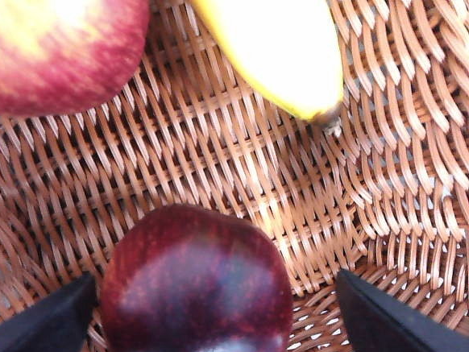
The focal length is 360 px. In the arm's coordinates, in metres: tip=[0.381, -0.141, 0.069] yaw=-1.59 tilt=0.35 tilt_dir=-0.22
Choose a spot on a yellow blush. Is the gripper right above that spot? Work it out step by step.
Yellow blush: at (43, 52)
Going straight down, the gripper lands at: (220, 281)
Offset right in the picture: about -0.045 m
Offset up in the picture: about 0.064 m
Picture right, in the arm's axes = (cos(yaw), sin(yaw)) = (cos(-1.59), sin(-1.59)) = (-0.019, -1.000)
Picture up, in the arm's axes = (-sin(yaw), cos(yaw)) = (1.000, -0.019)
Move = offset right * picture right + offset up * picture up = -0.045 * (-0.019, -1.000) + 0.064 * (1.000, -0.019) = (0.065, 0.044) m
New position = tip + move = (0.381, -0.141) + (0.065, 0.044) = (0.446, -0.097) m
Distance to move = sqrt(0.065^2 + 0.044^2) = 0.078 m
Lined up (within 0.02 m)? 0.078 >= 0.02, so no
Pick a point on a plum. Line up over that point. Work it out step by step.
Plum: at (196, 299)
Going straight down, the gripper lands at: (220, 281)
Offset right in the picture: about -0.009 m
Offset up in the picture: about 0.003 m
Picture right, in the arm's axes = (cos(yaw), sin(yaw)) = (cos(-1.59), sin(-1.59)) = (-0.019, -1.000)
Picture up, in the arm's axes = (-sin(yaw), cos(yaw)) = (1.000, -0.019)
Move = offset right * picture right + offset up * picture up = -0.009 * (-0.019, -1.000) + 0.003 * (1.000, -0.019) = (0.003, 0.009) m
New position = tip + move = (0.381, -0.141) + (0.003, 0.009) = (0.384, -0.132) m
Distance to move = sqrt(0.003^2 + 0.009^2) = 0.009 m
Lined up before moving (within 0.02 m)? 0.009 < 0.02, so yes
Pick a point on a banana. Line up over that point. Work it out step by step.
Banana: at (283, 48)
Going straight down, the gripper lands at: (220, 281)
Offset right in the picture: about 0.019 m
Offset up in the picture: about 0.074 m
Picture right, in the arm's axes = (cos(yaw), sin(yaw)) = (cos(-1.59), sin(-1.59)) = (-0.019, -1.000)
Picture up, in the arm's axes = (-sin(yaw), cos(yaw)) = (1.000, -0.019)
Move = offset right * picture right + offset up * picture up = 0.019 * (-0.019, -1.000) + 0.074 * (1.000, -0.019) = (0.074, -0.020) m
New position = tip + move = (0.381, -0.141) + (0.074, -0.020) = (0.455, -0.161) m
Distance to move = sqrt(0.074^2 + (-0.020)^2) = 0.077 m
Lined up before moving (within 0.02 m)? 0.077 >= 0.02, so no
